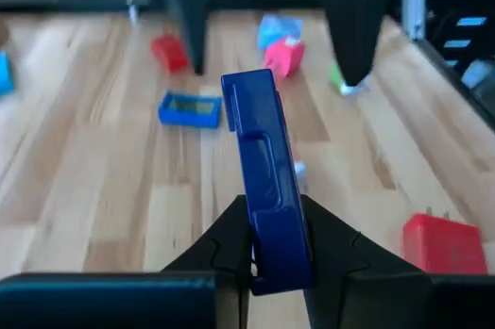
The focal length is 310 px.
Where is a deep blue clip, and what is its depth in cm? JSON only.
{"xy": [251, 97], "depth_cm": 8.8}
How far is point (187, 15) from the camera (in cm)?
9.1
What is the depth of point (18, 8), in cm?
47.2
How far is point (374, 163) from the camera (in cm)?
29.5
